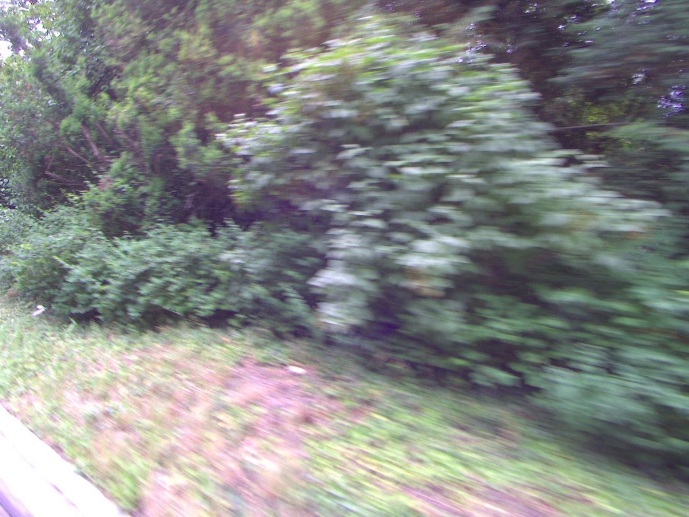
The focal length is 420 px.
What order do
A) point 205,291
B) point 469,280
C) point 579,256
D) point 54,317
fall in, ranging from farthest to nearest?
point 54,317
point 205,291
point 469,280
point 579,256

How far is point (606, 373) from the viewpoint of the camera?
2573 mm

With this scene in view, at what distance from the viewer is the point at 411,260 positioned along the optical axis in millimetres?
2453

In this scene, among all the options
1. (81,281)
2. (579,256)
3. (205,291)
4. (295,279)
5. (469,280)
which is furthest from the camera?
(81,281)

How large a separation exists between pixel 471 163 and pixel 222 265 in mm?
2584

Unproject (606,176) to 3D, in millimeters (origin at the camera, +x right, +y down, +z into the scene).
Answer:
(2019, -608, 3400)

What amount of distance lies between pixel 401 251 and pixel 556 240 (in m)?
0.83

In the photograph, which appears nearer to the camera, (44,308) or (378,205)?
(378,205)

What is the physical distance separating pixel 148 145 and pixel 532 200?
3950 millimetres

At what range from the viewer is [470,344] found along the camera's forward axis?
263 centimetres

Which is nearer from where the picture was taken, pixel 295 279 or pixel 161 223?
pixel 295 279

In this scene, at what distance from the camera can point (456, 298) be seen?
2.90 m

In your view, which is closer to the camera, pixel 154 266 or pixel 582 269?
pixel 582 269

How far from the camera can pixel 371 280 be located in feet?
8.60

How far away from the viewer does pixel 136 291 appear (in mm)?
4122

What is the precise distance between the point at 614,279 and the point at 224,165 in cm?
326

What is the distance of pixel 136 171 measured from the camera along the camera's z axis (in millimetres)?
5192

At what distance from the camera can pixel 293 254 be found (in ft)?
11.7

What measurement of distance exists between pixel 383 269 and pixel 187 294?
2190mm

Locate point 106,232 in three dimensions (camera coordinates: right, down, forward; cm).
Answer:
(-316, -34, 550)

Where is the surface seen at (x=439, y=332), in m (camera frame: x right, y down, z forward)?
(0.56, 0.43, 2.57)

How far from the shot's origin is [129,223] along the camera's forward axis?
505 cm

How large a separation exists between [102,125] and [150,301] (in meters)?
2.73
